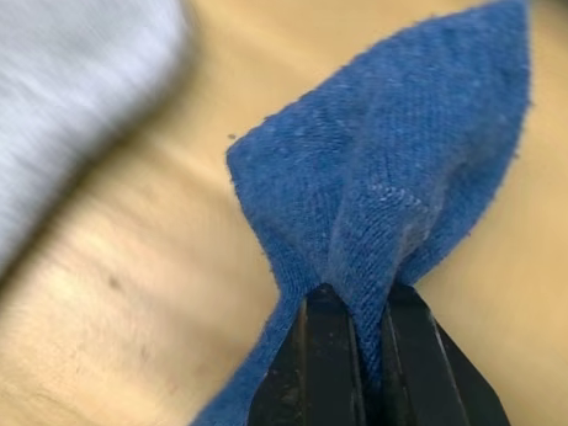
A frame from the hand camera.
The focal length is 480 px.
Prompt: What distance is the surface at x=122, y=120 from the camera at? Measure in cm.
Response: 13.2 cm

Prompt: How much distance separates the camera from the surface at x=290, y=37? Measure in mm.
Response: 145 mm

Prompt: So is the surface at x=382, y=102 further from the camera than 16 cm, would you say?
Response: no

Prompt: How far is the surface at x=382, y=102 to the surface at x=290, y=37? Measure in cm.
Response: 6.6 cm

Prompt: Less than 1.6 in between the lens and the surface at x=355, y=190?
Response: no

